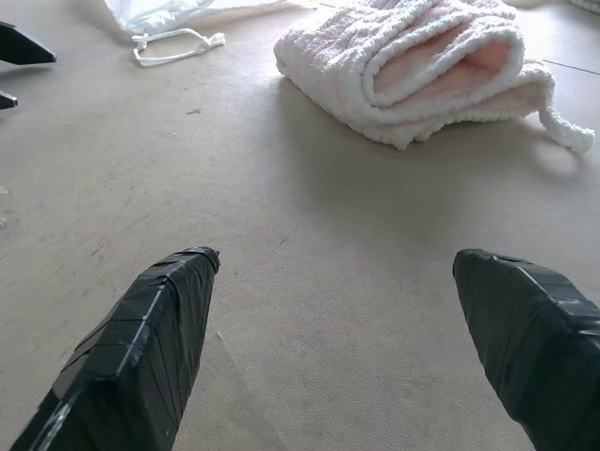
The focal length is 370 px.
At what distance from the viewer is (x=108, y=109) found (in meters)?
0.246

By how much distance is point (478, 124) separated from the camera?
207mm

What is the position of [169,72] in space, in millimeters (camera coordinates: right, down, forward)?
(-100, -117, 280)

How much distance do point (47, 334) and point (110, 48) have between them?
10.99 inches

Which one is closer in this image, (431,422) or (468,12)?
(431,422)

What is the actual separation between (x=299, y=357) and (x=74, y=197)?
142 mm

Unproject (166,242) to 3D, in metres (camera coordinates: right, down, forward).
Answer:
(-0.058, 0.008, 0.160)

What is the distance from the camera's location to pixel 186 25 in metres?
0.330

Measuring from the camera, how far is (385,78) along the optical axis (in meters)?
0.185

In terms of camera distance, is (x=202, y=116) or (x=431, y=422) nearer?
(x=431, y=422)

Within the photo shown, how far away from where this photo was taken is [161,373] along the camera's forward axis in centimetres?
6.4

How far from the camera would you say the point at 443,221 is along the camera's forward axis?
16.1 centimetres

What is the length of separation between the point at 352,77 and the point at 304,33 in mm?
68

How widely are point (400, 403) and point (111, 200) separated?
157 millimetres

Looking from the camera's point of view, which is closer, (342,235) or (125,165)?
(342,235)

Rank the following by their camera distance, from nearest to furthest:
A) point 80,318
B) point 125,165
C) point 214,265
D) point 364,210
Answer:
point 214,265 → point 80,318 → point 364,210 → point 125,165

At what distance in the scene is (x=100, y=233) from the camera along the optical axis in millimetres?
166

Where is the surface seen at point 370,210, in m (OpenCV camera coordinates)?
(0.032, -0.006, 0.167)

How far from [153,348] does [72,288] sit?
0.352 ft

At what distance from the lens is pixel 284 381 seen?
0.379 ft

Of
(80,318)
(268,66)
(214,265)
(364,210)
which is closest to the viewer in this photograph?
(214,265)

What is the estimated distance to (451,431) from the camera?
10.4cm

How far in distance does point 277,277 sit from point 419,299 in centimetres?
5.3
